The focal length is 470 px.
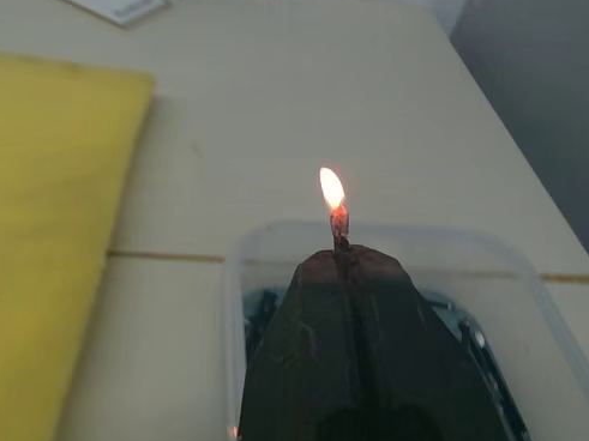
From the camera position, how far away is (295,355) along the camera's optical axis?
65mm

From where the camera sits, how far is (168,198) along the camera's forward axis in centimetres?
25.1

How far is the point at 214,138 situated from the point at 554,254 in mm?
233

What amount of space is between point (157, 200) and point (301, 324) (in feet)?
0.636

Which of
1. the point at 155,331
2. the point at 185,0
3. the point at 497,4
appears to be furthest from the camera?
the point at 497,4

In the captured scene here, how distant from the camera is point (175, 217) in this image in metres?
0.243

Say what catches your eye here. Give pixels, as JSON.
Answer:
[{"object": "pale worktop", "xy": [314, 84]}, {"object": "match", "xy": [340, 225]}, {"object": "clear plastic tray", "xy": [494, 257]}]

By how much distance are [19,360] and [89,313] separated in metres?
0.028

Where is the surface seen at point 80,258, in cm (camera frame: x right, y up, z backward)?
(-9.2, -1.6, -20.3)

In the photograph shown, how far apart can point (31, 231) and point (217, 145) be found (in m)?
0.119

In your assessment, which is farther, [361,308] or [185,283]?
[185,283]

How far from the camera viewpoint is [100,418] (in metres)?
0.170

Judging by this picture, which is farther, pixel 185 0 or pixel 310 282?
pixel 185 0

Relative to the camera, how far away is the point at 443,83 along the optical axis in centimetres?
43.0

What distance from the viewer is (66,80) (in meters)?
0.277

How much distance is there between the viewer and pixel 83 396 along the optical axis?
173 millimetres

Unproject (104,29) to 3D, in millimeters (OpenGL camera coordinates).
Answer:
(-142, 143, -349)

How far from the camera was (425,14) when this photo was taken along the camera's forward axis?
1.753ft
